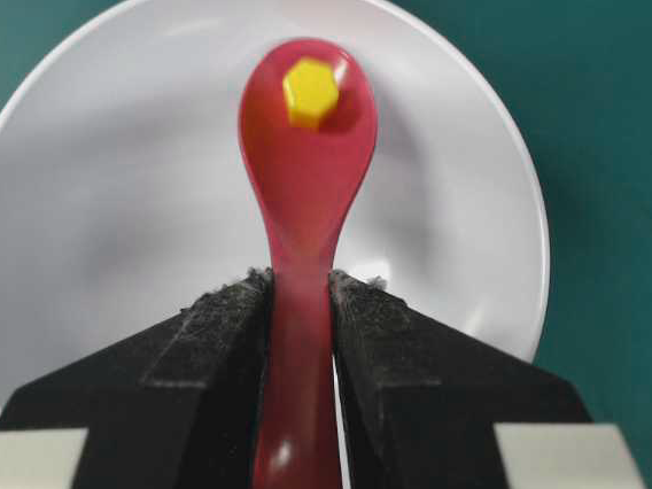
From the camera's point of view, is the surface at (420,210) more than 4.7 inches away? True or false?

True.

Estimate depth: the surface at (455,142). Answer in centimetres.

21

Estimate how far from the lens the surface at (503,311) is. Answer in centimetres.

19

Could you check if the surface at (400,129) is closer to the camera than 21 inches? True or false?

True.

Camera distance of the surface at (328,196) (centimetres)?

19

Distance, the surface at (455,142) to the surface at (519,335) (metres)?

0.06

